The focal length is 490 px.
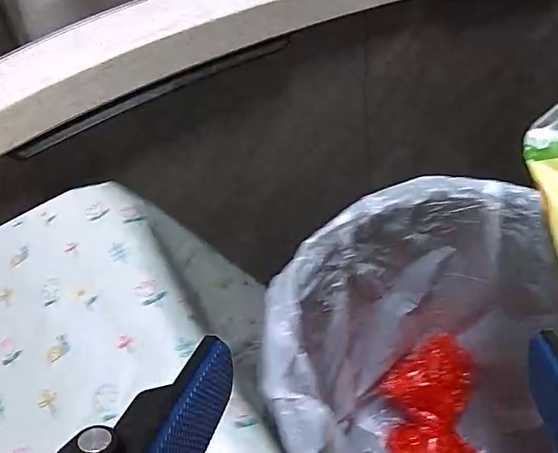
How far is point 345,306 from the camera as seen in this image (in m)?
0.345

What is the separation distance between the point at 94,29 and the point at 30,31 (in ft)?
1.366

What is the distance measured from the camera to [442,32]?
1.894 ft

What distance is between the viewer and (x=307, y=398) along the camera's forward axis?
0.237 meters

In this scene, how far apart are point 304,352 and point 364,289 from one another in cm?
11.2

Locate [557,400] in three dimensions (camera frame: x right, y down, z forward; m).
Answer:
(0.057, 0.038, 0.086)

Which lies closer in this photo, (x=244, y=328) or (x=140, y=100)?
(x=140, y=100)

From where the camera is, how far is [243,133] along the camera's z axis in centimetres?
53.3

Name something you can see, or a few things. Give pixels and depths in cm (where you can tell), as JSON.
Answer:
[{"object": "red plastic wad", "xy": [429, 419]}, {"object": "flowered table", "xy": [40, 296], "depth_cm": 31.1}]

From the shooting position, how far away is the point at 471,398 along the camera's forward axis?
1.246 ft

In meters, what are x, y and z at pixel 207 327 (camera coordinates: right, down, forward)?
(-0.046, 0.062, 0.298)

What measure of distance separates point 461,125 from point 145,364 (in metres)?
0.636

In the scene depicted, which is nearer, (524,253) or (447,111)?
(524,253)

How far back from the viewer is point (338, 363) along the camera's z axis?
1.221 feet

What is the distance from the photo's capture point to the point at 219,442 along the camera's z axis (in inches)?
9.07

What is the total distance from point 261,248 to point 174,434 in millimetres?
582

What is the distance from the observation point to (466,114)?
2.356ft

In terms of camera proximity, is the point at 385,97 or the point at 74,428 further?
the point at 385,97
